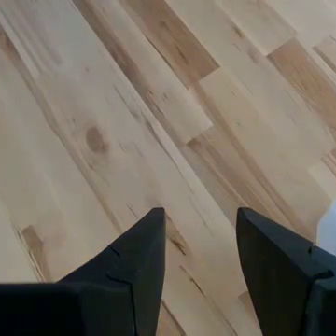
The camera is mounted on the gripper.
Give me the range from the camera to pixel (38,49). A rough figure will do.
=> Roughly 36 cm.
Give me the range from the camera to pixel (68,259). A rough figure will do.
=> Roughly 29 cm.
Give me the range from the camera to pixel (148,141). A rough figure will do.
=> Roughly 31 cm.
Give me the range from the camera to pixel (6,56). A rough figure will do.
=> Roughly 36 cm.
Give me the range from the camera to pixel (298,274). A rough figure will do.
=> Roughly 6 cm.
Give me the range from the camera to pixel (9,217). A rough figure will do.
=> Roughly 31 cm.
